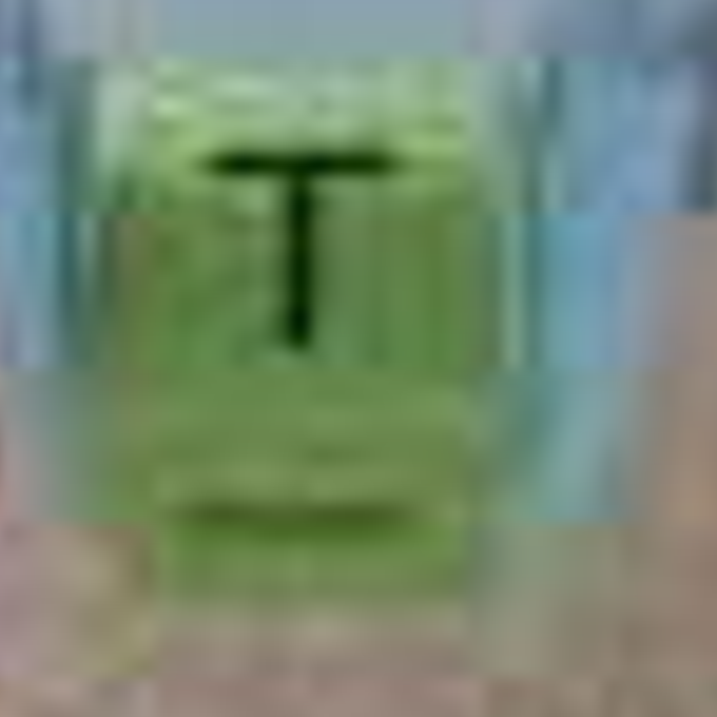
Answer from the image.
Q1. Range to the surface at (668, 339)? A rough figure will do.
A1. Roughly 39 cm

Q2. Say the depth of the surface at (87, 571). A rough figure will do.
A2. Roughly 36 cm

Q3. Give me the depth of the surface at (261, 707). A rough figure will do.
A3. Roughly 34 cm

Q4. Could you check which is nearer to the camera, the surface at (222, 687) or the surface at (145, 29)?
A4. The surface at (222, 687)

